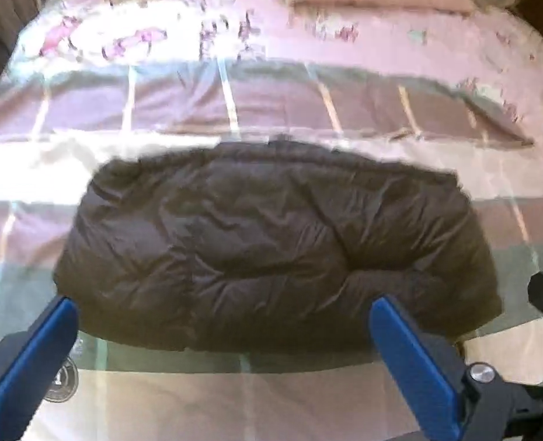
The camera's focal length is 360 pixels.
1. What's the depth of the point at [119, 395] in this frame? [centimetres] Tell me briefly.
The distance between the lens and the point at [119, 395] is 43 cm.
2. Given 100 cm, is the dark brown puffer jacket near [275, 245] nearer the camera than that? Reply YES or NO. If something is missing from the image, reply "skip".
YES
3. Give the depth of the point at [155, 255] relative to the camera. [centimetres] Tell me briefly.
Measured from the camera, the point at [155, 255] is 41 cm away.
